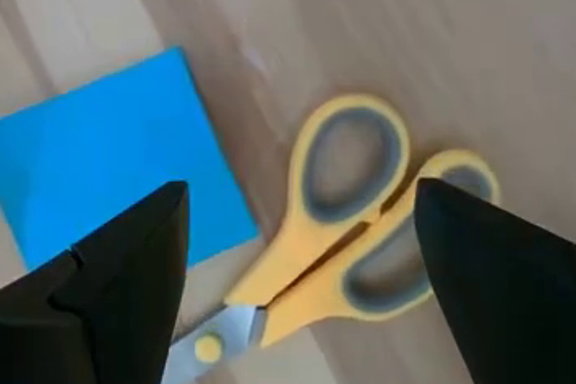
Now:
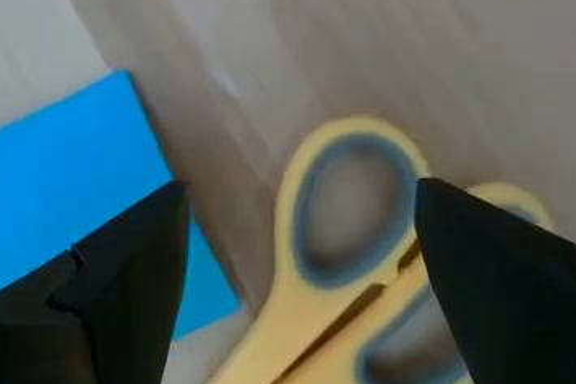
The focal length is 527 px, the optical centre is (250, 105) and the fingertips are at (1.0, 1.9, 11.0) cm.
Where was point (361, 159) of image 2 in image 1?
[357, 125]
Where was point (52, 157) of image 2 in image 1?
[120, 113]
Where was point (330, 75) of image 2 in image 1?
[337, 58]
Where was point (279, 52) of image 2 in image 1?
[300, 38]
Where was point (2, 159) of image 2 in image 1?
[81, 112]
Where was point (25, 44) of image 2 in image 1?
[97, 21]
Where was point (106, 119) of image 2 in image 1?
[160, 87]
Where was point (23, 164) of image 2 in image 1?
[97, 117]
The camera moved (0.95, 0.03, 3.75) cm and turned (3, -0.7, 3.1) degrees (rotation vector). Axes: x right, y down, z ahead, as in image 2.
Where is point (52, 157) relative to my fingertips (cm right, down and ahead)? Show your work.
In image 1: (120, 113)
Lens distortion: small
With the camera's turn undone = (120, 113) rotated by (-3, 0.7, -3.1) degrees = (128, 147)
Shift in x = 128 - 52 = 76 px
Pixels from centre = 128 - 250 = -122 px
Depth = (focal length * move right - pixels from centre * move ahead) / shift = (527 * 0.95 - (-122) * 3.75) / 76 = (500.65 - (-457.5)) / 76 = 958.15 / 76 = 12.6 cm
Right of the camera = (x - centre x) * depth / focal length = (52 - 250) * 12.6 / 527 = -4.7 cm
Down from the camera = (y - centre y) * depth / focal length = (157 - 105) * 12.6 / 527 = 1.2 cm
From the fingertips = (right, down, depth) - fingertips = (-4.7, 1.2, 12.6) - (1.0, 1.9, 11.0) = (-5.7, -0.7, 1.6) cm
Would the fingertips close on that exact spot? no
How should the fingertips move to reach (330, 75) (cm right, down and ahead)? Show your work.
In image 1: (337, 58)
Lens distortion: small, but the point shifts too little to triangulate reliably
Depth by eye ≈ 13.4 cm
Right of the camera = (x - centre x) * depth / focal length = (330 - 250) * 13.4 / 527 = 2.0 cm
Down from the camera = (y - centre y) * depth / focal length = (75 - 105) * 13.4 / 527 = -0.8 cm
From the fingertips = (right, down, depth) - fingertips = (2.0, -0.8, 13.4) - (1.0, 1.9, 11.0) = (1.0, -2.7, 2.4) cm
Would the fingertips close on that exact spot? no
